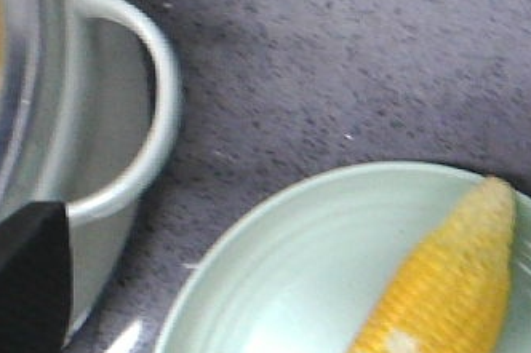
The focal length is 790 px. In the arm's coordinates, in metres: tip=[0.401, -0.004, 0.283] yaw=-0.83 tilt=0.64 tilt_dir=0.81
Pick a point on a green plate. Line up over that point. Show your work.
Green plate: at (261, 325)
Where the gripper would land: (322, 285)
Offset right in the picture: about -0.023 m
Offset up in the picture: about -0.015 m
Picture right, in the arm's axes = (cos(yaw), sin(yaw)) = (cos(-0.83), sin(-0.83)) = (0.675, -0.738)
Picture up, in the arm's axes = (-sin(yaw), cos(yaw)) = (0.738, 0.675)
Move = offset right * picture right + offset up * picture up = -0.023 * (0.675, -0.738) + (-0.015) * (0.738, 0.675) = (-0.027, 0.007) m
New position = tip + move = (0.401, -0.004) + (-0.027, 0.007) = (0.374, 0.003) m
Distance to move = sqrt((-0.027)^2 + 0.007^2) = 0.028 m
Lined up to begin with (within 0.02 m)? 0.028 >= 0.02, so no
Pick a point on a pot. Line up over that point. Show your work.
Pot: at (40, 106)
Where the gripper would land: (322, 285)
Offset right in the picture: about -0.078 m
Offset up in the picture: about 0.045 m
Picture right, in the arm's axes = (cos(yaw), sin(yaw)) = (cos(-0.83), sin(-0.83)) = (0.675, -0.738)
Picture up, in the arm's axes = (-sin(yaw), cos(yaw)) = (0.738, 0.675)
Move = offset right * picture right + offset up * picture up = -0.078 * (0.675, -0.738) + 0.045 * (0.738, 0.675) = (-0.019, 0.088) m
New position = tip + move = (0.401, -0.004) + (-0.019, 0.088) = (0.382, 0.084) m
Distance to move = sqrt((-0.019)^2 + 0.088^2) = 0.090 m
Lined up to begin with (within 0.02 m)? 0.090 >= 0.02, so no
